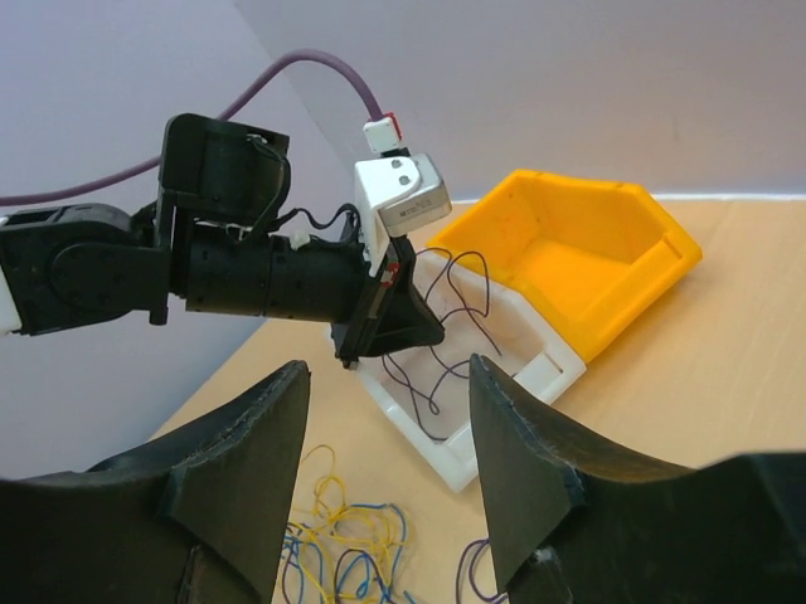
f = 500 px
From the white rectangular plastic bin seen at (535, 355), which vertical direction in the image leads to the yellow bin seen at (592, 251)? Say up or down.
up
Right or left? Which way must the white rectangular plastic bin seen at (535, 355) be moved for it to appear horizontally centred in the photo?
left
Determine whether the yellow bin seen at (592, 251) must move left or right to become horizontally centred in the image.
left
